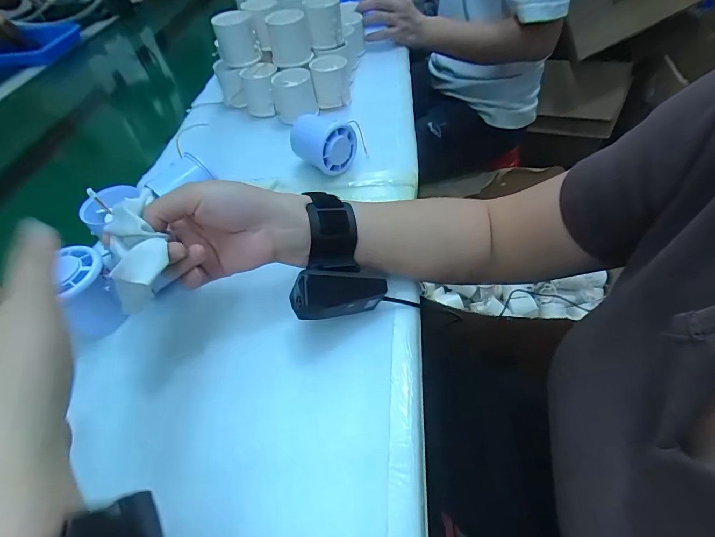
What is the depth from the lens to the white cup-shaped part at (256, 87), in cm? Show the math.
Opposite edges: (259, 62), (259, 117)
True size parallel to the image plane ≈ 7.7 cm
Size in pixels = 117 - 62 = 55 px
Focal length ≈ 360 px
Distance = focal length × true size / size in pixels = 360 × 7.7 / 55 = 50.4 cm
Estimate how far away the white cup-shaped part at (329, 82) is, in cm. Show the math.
Opposite edges: (329, 54), (329, 109)
True size parallel to the image plane ≈ 7.7 cm
Size in pixels = 109 - 54 = 55 px
Distance = focal length × true size / size in pixels = 360 × 7.7 / 55 = 50.4 cm
